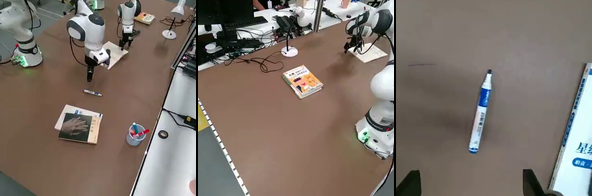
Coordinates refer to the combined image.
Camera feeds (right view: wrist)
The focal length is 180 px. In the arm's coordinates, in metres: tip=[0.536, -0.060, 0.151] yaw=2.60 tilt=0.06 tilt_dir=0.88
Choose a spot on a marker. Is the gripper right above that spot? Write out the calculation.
Marker: at (481, 111)
Where the gripper would land: (478, 127)
Gap right in the image ≈ 0.004 m
Gap up in the image ≈ 0.026 m
Image right, in the arm's axes = (cos(yaw), sin(yaw)) = (cos(2.60), sin(2.60)) = (-0.857, 0.516)
Image up, in the arm's axes = (-sin(yaw), cos(yaw)) = (-0.516, -0.857)
Move = gap right × image right + gap up × image up = 0.004 × (-0.857, 0.516) + 0.026 × (-0.516, -0.857) = (-0.017, -0.020) m
Target = tip + move = (0.536, -0.060) + (-0.017, -0.020) = (0.519, -0.080) m
Distance to move = √((-0.017)² + (-0.020)²) = 0.026 m
Lined up (within 0.02 m)? 0.026 ≥ 0.02, so no
